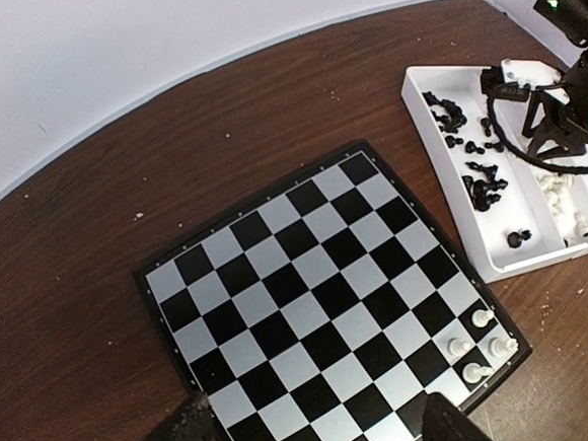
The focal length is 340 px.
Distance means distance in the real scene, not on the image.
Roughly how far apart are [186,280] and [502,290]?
0.31m

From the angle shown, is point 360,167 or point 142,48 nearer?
point 360,167

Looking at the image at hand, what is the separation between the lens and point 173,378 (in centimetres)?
28.1

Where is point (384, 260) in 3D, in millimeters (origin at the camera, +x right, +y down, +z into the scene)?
(82, 36, 301)

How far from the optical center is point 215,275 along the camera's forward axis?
12.03 inches

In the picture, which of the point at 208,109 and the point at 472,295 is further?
the point at 208,109

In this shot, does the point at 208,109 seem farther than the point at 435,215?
Yes

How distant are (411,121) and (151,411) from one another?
1.401 feet

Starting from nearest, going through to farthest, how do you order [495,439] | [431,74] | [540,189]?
1. [495,439]
2. [540,189]
3. [431,74]

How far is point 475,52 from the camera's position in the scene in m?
0.46

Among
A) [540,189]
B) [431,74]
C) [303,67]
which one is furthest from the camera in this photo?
[303,67]

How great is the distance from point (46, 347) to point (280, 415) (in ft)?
0.89

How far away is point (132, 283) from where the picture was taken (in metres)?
0.32

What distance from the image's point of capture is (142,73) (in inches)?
16.86

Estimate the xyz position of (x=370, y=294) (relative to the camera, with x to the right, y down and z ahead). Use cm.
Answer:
(6.7, 6.4, 28.8)

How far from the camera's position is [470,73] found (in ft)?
1.26

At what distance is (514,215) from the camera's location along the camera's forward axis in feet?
1.06

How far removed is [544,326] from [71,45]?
636 mm

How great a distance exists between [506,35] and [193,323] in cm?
67.3

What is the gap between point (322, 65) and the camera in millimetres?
445

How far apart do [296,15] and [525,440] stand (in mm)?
632

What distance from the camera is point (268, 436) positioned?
24.1cm

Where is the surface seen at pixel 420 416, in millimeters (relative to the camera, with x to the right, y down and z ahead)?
(103, 162, 238)
